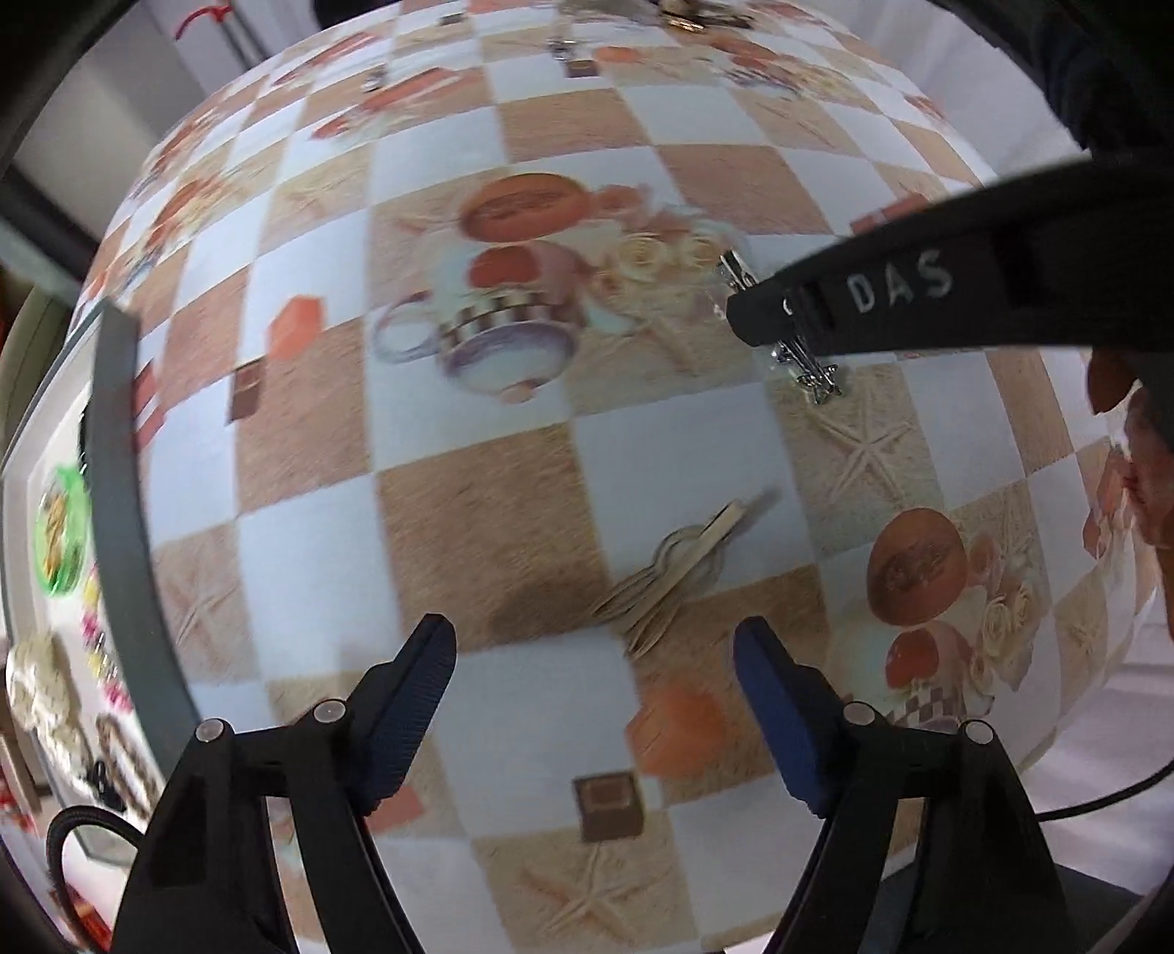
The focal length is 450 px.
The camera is 13cm above the table.
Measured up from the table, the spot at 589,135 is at 0cm.
